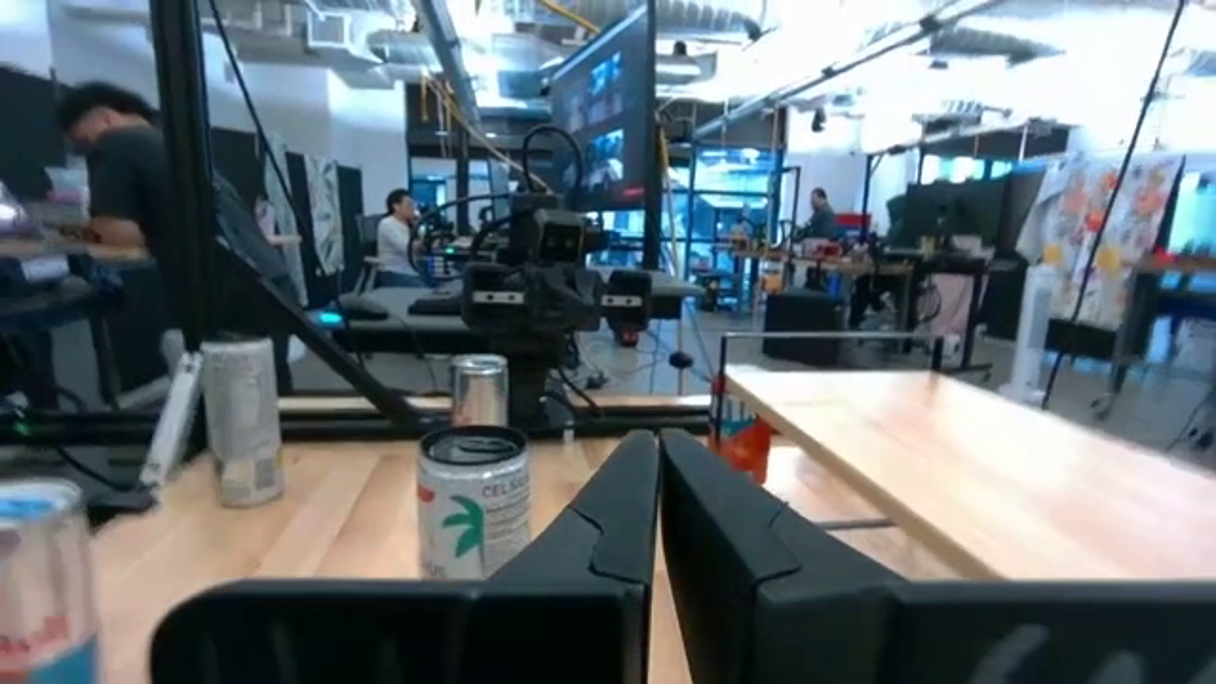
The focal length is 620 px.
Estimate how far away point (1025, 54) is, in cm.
440.2
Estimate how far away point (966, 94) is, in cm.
465.5
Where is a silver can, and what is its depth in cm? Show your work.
Location: (475, 483)
Edge pixels: (418, 502), (529, 502)
Size in the image = 529 - 418 = 111 px
Physical size ≈ 5.3 cm
Distance from the camera = focal length * physical size / size in the image = 620 * 5.3 / 111 = 29.6 cm
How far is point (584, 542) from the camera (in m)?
0.065
